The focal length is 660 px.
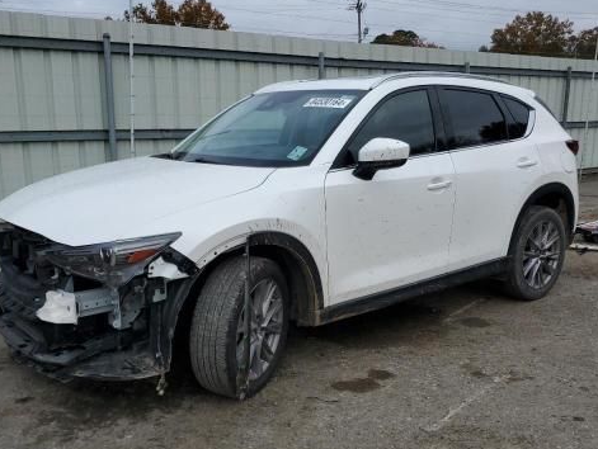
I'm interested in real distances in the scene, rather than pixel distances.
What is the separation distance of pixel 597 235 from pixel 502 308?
126 inches

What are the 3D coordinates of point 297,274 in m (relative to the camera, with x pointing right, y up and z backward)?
(-0.01, -0.30, -3.90)

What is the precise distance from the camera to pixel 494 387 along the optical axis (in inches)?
155

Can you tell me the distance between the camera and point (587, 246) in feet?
26.0

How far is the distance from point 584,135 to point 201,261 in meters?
14.4

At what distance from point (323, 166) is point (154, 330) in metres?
1.42

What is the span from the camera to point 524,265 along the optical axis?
5.63 m

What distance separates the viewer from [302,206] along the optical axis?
373 cm

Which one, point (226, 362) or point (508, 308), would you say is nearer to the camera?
point (226, 362)

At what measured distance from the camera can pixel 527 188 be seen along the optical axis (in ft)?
17.7

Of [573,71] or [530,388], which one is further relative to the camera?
[573,71]

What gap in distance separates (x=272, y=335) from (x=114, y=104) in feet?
19.1

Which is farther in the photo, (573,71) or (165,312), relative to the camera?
(573,71)

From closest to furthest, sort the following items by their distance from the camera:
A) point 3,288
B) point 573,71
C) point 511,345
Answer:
1. point 3,288
2. point 511,345
3. point 573,71

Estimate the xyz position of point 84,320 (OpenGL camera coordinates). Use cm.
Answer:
(-106, -47, -316)

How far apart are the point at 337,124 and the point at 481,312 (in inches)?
88.4

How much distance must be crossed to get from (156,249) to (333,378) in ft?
5.04

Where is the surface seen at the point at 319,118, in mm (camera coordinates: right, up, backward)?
(128, 680, -4284)

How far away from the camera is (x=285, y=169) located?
384 centimetres

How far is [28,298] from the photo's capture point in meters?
3.41

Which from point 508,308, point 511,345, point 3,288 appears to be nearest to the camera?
point 3,288

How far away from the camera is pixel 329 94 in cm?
451

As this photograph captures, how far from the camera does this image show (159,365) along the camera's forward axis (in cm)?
319
